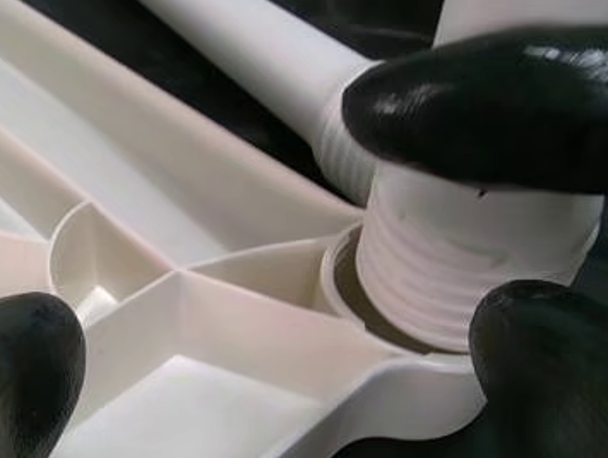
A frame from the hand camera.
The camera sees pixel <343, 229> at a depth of 18.3 cm.
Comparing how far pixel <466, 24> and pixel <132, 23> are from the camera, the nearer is pixel <466, 24>.
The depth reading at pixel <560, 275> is 14.2 cm.
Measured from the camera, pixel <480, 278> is 14.1 cm away.
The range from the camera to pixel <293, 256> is 17.1 cm.
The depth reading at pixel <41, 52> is 25.0 cm.
